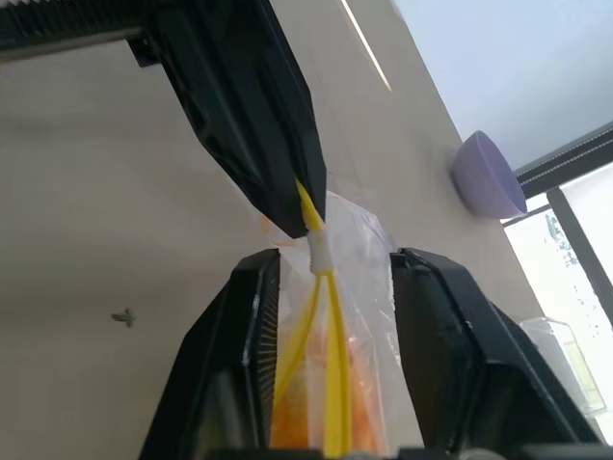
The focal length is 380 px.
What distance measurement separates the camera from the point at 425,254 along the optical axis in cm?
8.5

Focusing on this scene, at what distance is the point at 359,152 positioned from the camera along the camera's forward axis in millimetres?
347

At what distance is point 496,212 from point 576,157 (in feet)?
1.399

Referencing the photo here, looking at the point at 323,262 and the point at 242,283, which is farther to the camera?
the point at 323,262

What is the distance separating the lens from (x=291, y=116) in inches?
3.86

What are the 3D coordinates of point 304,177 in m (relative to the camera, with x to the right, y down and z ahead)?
(-0.001, -0.014, 0.103)

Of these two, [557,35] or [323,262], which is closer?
[323,262]

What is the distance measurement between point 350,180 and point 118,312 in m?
0.213

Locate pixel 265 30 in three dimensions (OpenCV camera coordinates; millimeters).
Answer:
(-10, -50, 93)

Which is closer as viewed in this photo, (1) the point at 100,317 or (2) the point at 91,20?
(2) the point at 91,20

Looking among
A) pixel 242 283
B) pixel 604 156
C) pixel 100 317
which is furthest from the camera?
pixel 604 156

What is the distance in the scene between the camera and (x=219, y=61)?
9.4cm

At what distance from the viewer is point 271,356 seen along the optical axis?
7.6 centimetres

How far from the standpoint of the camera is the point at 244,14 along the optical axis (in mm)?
92

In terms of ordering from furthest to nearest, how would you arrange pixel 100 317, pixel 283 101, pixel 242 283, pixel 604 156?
pixel 604 156, pixel 100 317, pixel 283 101, pixel 242 283

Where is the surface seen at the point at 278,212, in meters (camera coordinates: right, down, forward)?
(-0.008, -0.005, 0.107)

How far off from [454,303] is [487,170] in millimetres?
451

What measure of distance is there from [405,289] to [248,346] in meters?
0.039

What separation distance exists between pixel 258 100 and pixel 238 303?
53 mm

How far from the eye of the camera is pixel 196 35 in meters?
0.093

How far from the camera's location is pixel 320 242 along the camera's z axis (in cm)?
10.8

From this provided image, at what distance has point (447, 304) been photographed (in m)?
0.068

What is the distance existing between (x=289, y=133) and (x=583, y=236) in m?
0.844
